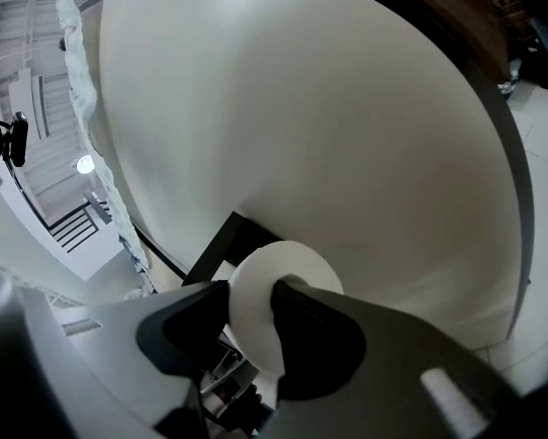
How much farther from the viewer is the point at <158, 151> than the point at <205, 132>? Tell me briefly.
Roughly 4.6 centimeters farther from the camera.
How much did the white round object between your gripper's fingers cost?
I can't tell its price from the photo.
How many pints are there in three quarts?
Six pints
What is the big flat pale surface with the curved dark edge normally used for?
It looks like a tabletop, which is normally used for setting things on.
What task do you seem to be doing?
Gripping a white roll-like object
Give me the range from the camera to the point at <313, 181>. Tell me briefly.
Close to 12.0 centimeters.
